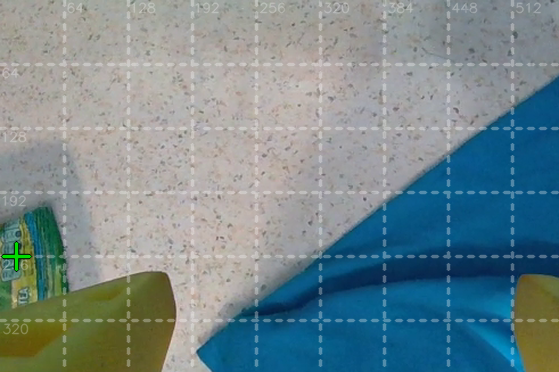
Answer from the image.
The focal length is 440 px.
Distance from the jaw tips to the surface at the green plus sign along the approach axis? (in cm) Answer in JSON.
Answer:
{"estimate_cm": 15.0}
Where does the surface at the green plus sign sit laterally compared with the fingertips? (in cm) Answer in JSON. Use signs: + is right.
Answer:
{"right_cm": -21.4}
